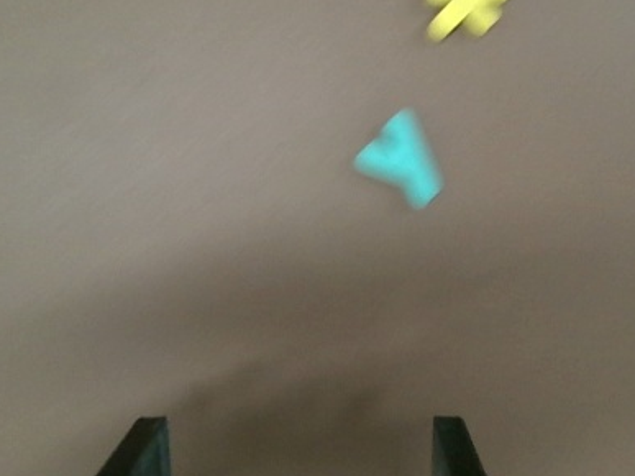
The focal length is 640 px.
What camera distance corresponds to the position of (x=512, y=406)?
25.8 centimetres

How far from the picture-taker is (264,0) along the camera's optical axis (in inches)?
9.27

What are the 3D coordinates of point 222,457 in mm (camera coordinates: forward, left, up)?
(243, 35, -82)

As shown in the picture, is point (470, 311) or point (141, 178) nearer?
point (141, 178)

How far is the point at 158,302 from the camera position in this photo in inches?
9.32

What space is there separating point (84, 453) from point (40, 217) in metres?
0.087

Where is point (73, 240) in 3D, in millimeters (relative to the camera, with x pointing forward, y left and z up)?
(231, 88, -1)

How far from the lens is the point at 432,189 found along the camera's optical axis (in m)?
0.242

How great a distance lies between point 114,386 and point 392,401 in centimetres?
10.5

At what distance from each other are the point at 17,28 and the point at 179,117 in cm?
6.4

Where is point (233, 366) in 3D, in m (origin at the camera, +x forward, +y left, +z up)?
(0.242, 0.031, -0.048)

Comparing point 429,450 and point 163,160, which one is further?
point 429,450

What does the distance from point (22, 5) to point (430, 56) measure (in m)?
0.151

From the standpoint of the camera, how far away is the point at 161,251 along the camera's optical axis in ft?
0.774

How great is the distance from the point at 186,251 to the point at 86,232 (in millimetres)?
36

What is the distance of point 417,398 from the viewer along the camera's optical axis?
25.2 centimetres

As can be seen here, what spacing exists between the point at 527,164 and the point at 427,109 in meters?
0.048

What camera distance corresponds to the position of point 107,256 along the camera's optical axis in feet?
0.766

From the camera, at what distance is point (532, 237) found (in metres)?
0.256

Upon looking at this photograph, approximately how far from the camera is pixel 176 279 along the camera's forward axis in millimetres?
237
